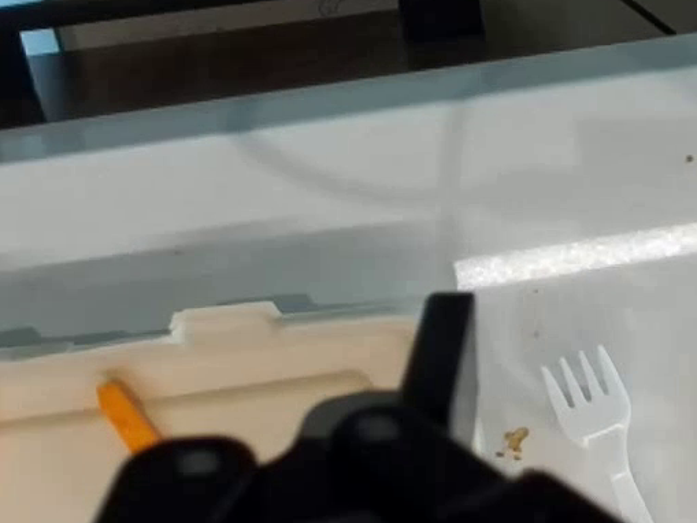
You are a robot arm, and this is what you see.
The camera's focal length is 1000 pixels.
how much deeper in the frame is the spot at (47, 282) than the spot at (423, 404)
(in centimeters) Use a full sentence. Behind the spot at (423, 404), at a greater camera distance, sits the spot at (47, 282), by 21.7 cm.
The spot at (469, 144) from the spot at (47, 282), distance in centimeters? Reply in plain English. Straight-line distance, the spot at (469, 144) to the spot at (47, 282): 14.0 cm.
Please estimate how far the spot at (678, 310) lies from the spot at (81, 84). (in centimeters) Use a full sentence. Going straight from the spot at (678, 310) to the spot at (81, 84) covers 26.2 cm.
Along the viewing direction, how far away is the spot at (678, 310) in centimeters? Use a full sentence. From where the picture was taken, the spot at (678, 310) is about 34.3 cm away.
I need the actual distance from the spot at (227, 125) to the spot at (423, 404), not the on-screen one. (in centimeters) Use a full sentence. A string stretched from the spot at (227, 125) to the spot at (423, 404) would measure 21.3 cm.
What's the z-distance of the spot at (469, 144) from the camera in centimeters? Use a full sentence. The z-distance from the camera to the spot at (469, 144) is 32.1 cm.
